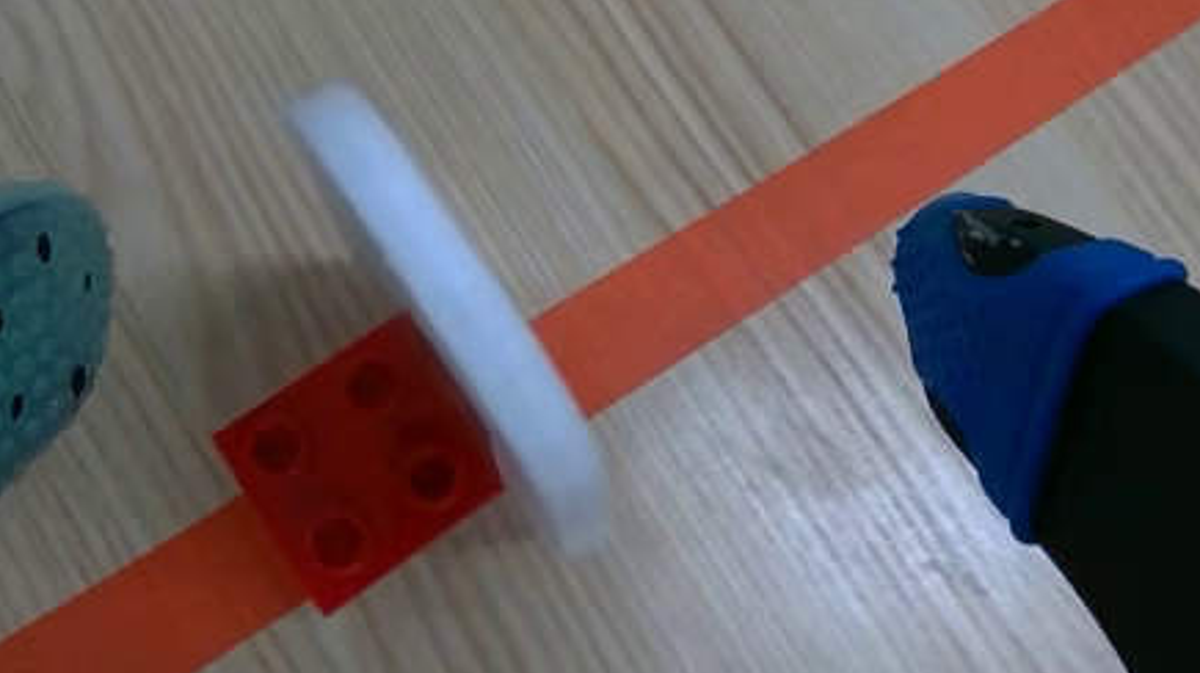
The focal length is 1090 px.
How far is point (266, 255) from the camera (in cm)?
19.5
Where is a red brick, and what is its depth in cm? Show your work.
Location: (360, 461)
Opposite edges: (264, 529), (462, 397)
Apparent span = √((462 - 264)² + (529 - 397)²) = 238 px
Actual span ≈ 3.6 cm
Depth = focal length × actual span / apparent span = 1090 × 3.6 / 238 = 16.5 cm
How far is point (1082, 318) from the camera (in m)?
0.089
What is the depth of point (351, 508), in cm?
16.6
